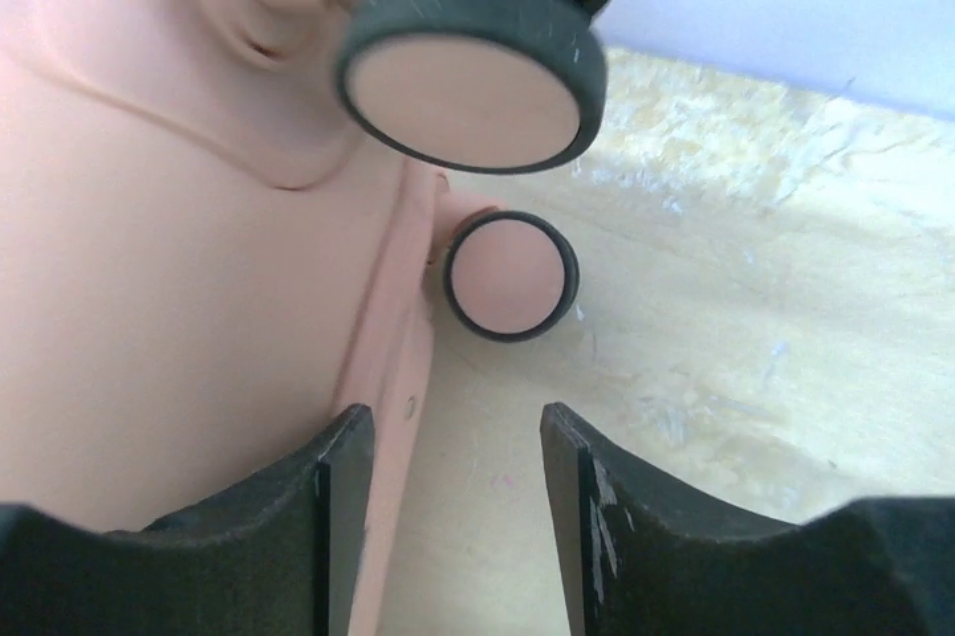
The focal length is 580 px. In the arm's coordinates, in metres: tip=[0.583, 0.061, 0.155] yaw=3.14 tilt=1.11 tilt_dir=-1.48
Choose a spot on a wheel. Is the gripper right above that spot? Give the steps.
Wheel: pixel (494, 245)
Where the gripper would land: (512, 459)
Error right in the image ≈ -0.003 m
Error up in the image ≈ 0.100 m
Image right, in the arm's axes = (cos(yaw), sin(yaw)) = (cos(3.14), sin(3.14)) = (-1.000, 0.002)
Image up, in the arm's axes = (-sin(yaw), cos(yaw)) = (-0.002, -1.000)
Move = error right × image right + error up × image up = -0.003 × (-1.000, 0.002) + 0.100 × (-0.002, -1.000) = (0.003, -0.100) m
Goal = tip + move = (0.583, 0.061) + (0.003, -0.100) = (0.586, -0.039) m
Length of the move = √(0.003² + (-0.100)²) = 0.100 m
Lined up (within 0.02 m)? 0.100 ≥ 0.02, so no
